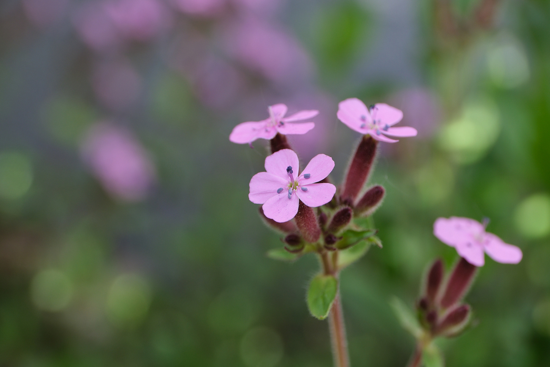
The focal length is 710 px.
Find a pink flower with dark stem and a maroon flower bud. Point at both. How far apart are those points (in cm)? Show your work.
Pink flower with dark stem: pixel (474, 241), depth ≈ 10.0 cm
Maroon flower bud: pixel (359, 168), depth ≈ 10.0 cm
Offset across the image ≈ 1.9 cm
Depth offset = 10.0 − 10.0 = 0.0 cm
Straight-line distance = √(offset across the image² + depth offset²) = √(1.9² + 0.0²) = 1.9 cm
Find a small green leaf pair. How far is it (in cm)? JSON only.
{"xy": [322, 295], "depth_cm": 9.4}
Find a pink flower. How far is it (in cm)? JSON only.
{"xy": [273, 125], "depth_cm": 9.5}
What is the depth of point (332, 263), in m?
0.101
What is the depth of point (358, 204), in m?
0.099
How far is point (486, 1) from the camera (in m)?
0.148
